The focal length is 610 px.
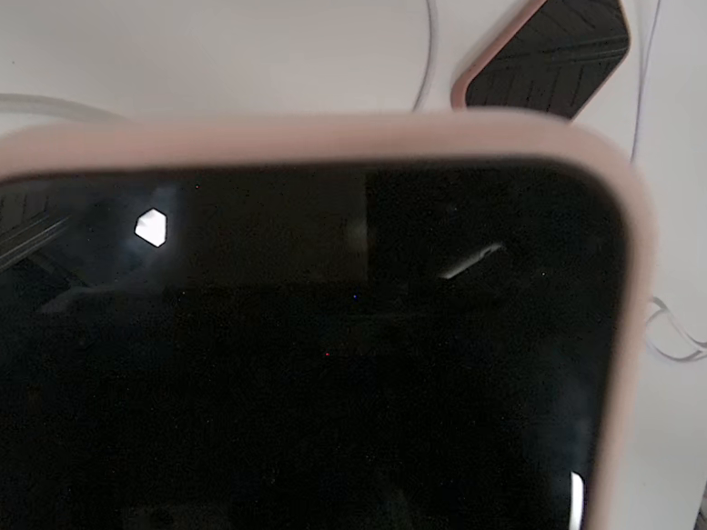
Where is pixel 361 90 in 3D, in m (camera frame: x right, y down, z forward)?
(0.003, -0.086, 0.327)

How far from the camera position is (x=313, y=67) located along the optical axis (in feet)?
1.011

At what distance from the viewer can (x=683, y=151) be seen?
0.510m

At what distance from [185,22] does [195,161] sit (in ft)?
0.787

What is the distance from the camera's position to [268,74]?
0.966 feet

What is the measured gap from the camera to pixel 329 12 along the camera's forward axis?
1.015ft

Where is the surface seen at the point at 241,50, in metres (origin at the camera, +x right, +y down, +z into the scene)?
(-0.054, -0.094, 0.285)

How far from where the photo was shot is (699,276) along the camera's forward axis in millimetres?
548

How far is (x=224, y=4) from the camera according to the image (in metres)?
0.277

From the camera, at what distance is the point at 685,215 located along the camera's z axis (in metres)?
0.523

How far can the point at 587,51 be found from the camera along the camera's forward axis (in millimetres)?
413

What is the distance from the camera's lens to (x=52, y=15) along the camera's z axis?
0.237 m

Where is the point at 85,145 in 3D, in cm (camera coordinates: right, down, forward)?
(-2.4, -1.0, 5.3)
